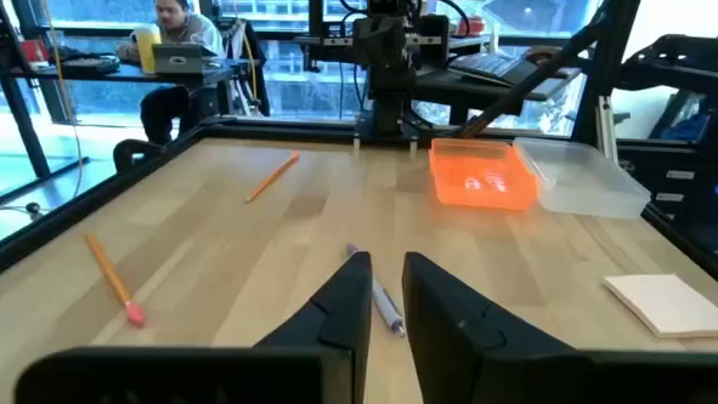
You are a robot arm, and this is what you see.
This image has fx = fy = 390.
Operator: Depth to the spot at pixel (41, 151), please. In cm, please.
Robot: 268.1 cm
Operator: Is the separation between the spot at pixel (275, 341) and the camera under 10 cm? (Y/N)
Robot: Y
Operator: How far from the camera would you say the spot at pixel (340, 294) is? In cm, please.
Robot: 7.7 cm
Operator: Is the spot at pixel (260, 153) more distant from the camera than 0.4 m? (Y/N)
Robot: Y
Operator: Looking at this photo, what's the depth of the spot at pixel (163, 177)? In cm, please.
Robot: 59.7 cm
